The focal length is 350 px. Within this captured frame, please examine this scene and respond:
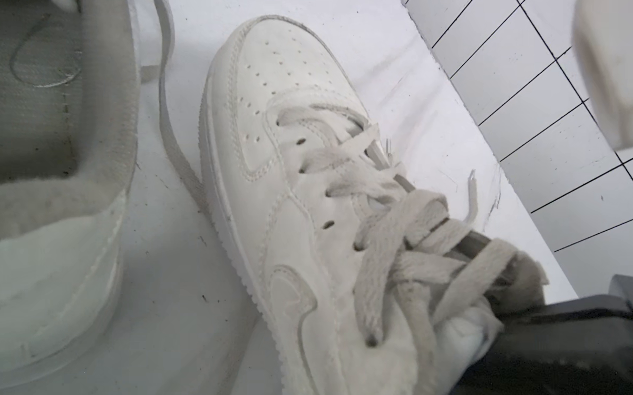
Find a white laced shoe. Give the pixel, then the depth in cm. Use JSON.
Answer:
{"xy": [291, 158], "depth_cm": 13.7}

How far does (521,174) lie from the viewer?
1.570 ft

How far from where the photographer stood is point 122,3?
0.426 ft

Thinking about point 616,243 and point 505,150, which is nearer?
point 616,243

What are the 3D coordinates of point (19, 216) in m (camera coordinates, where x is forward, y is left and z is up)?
(0.079, 0.061, -0.004)

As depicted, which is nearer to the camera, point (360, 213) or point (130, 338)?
point (360, 213)

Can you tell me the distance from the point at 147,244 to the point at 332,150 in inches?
4.41

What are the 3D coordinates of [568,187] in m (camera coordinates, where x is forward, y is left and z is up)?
(0.437, -0.329, 0.012)

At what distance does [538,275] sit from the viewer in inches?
3.78

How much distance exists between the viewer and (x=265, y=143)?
142 mm

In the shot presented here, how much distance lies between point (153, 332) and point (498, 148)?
1.601 ft

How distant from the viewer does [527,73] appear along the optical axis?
453 millimetres

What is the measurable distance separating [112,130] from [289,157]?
5.7cm

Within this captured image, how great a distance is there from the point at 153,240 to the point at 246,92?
3.58 inches

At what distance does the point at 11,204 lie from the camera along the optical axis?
80mm

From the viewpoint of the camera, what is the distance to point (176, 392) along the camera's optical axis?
165 millimetres

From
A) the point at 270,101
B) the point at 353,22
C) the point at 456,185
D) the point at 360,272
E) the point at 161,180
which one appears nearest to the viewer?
the point at 360,272

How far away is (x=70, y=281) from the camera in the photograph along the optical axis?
0.101 m
